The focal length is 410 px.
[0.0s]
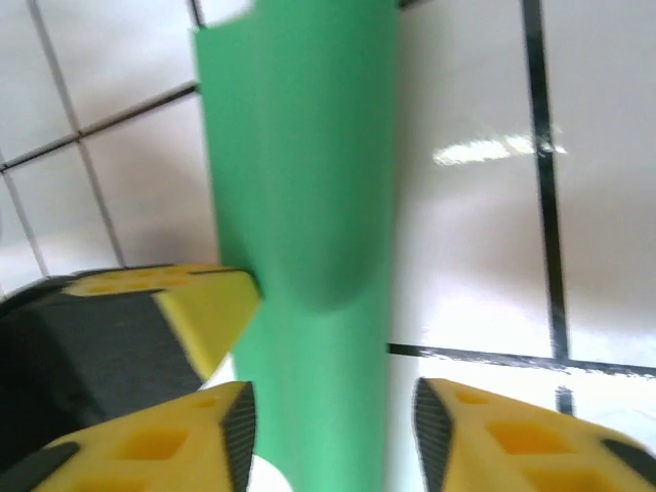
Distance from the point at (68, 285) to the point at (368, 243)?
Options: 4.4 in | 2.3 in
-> 4.4 in
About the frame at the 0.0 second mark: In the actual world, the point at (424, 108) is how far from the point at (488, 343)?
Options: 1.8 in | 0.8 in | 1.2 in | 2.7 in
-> 2.7 in
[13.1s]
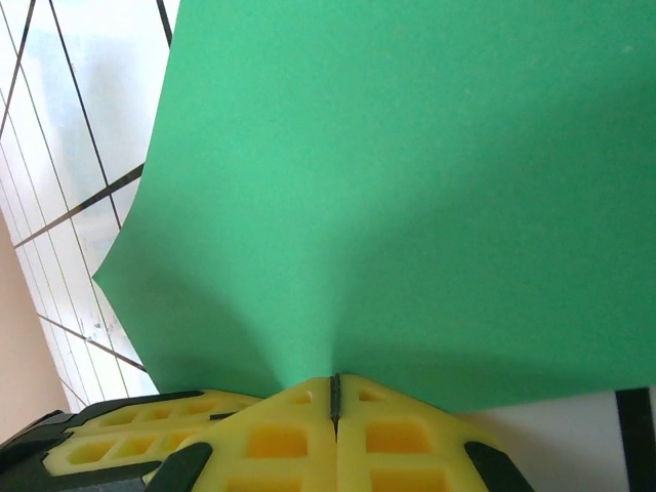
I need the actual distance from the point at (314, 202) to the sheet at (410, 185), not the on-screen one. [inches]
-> 0.9 in
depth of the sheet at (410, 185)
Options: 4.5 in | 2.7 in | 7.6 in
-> 2.7 in
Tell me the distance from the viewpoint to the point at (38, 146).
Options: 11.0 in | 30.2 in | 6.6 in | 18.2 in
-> 11.0 in
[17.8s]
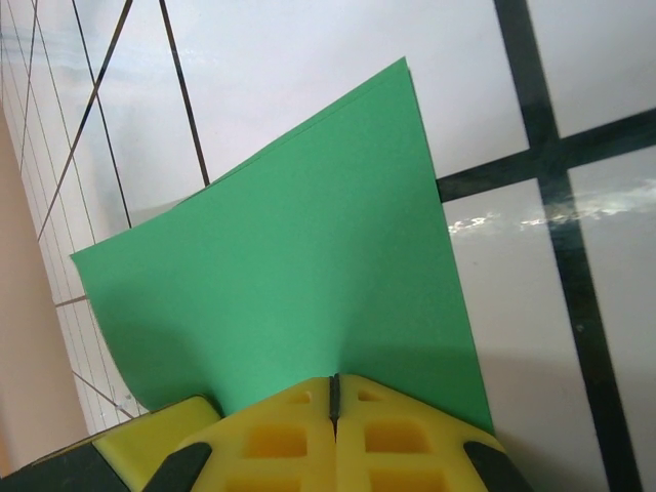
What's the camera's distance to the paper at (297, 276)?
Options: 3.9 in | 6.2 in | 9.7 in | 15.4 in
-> 3.9 in
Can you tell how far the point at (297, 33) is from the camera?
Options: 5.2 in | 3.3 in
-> 3.3 in
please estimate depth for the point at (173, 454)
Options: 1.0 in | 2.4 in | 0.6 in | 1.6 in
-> 2.4 in
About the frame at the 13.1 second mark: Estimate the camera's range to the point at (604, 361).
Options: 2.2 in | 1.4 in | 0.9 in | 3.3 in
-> 2.2 in
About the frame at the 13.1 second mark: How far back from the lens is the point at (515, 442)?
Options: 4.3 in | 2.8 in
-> 2.8 in
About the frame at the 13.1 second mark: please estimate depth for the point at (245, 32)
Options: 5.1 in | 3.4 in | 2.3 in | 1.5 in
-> 3.4 in
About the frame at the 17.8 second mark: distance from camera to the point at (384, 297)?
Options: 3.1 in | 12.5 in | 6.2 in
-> 3.1 in
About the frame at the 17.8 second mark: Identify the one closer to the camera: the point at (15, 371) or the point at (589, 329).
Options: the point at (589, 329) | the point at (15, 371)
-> the point at (589, 329)
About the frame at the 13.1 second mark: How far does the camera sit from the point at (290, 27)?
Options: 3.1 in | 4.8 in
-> 3.1 in
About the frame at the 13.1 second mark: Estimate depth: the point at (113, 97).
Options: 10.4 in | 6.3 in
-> 6.3 in
